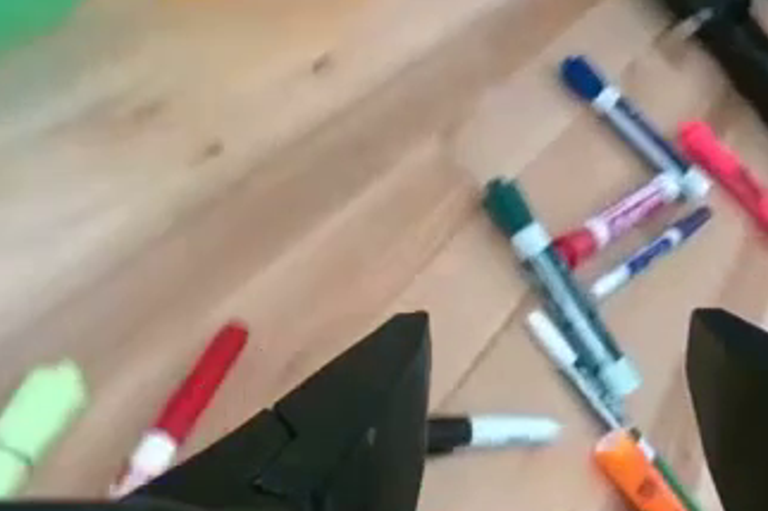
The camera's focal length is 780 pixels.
> Starting from the middle of the photo, should the arm slide left or right to avoid the orange-capped marker at <626, 466>?
left
> If I stand where the camera is, which way do I move my hand to go from the orange-capped marker at <626, 466> to the green marker at <504, 204>, left or right?
left
> Which edge of the image, left or right, should be trimmed inward to remove the red-labelled marker at <700, 144> while keeping the green marker at <504, 204>?
right
> If y grows downward from the top of the photo, does the green marker at <504, 204> have a bigger y than the orange-capped marker at <626, 466>?
no
> If the red-labelled marker at <700, 144> were moved across to the opposite side of the gripper, which way would it go in the image, left or right?
left
> Towing the orange-capped marker at <626, 466> and the red-labelled marker at <700, 144> away from the lens together, is the red-labelled marker at <700, 144> the trailing one?
no
